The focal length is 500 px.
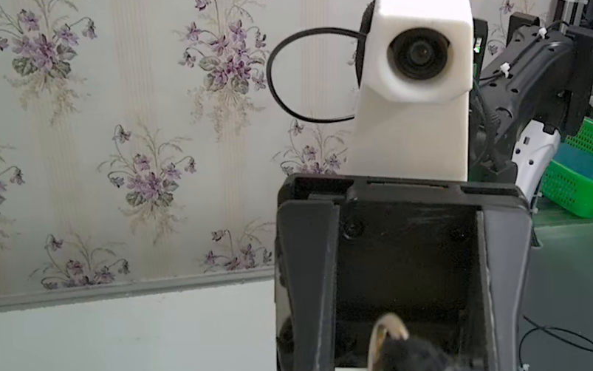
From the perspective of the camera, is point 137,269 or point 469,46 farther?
point 137,269

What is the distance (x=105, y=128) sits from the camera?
2.518ft

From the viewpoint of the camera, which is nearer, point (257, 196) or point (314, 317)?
point (314, 317)

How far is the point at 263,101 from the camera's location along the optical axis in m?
0.765

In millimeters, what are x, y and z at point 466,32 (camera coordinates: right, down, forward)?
(54, -46, 150)

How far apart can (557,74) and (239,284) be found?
0.528 meters

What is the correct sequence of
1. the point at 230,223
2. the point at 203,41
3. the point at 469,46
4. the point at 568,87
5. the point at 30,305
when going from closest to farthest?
the point at 469,46 < the point at 568,87 < the point at 203,41 < the point at 30,305 < the point at 230,223

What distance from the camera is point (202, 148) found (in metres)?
0.793

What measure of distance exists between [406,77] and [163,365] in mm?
585

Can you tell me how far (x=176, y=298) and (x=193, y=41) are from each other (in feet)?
1.074

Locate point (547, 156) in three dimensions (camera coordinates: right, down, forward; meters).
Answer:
(0.269, -0.027, 0.491)

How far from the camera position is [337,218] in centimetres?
18.5

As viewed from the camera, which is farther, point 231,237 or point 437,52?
point 231,237

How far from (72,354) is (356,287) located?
1.906 ft

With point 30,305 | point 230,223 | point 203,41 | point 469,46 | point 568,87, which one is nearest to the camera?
point 469,46

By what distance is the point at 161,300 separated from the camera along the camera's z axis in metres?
0.763

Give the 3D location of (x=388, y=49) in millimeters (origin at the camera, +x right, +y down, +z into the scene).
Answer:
(30, -42, 160)

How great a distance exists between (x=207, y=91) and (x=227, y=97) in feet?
0.093

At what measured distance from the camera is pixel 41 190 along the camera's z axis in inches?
31.60

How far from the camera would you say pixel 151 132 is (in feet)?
2.544

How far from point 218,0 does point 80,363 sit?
44.0 centimetres

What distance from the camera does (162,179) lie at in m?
0.811

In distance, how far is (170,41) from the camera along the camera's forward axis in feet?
2.354
